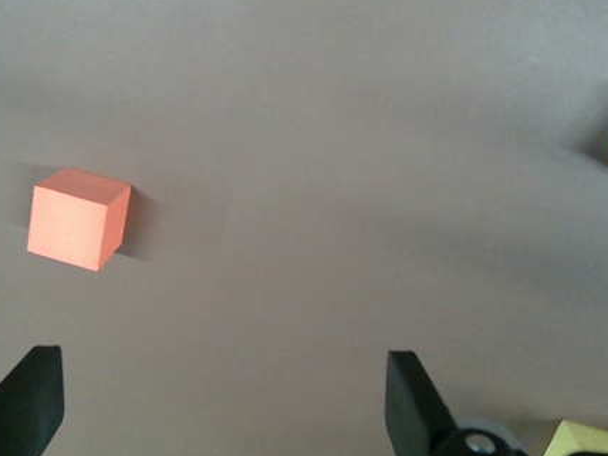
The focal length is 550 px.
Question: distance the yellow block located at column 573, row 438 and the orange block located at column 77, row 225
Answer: About 479 mm.

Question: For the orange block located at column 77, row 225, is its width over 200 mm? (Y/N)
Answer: N.

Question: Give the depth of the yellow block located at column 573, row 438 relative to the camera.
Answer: About 496 mm.

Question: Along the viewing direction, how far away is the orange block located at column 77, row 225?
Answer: About 445 mm.

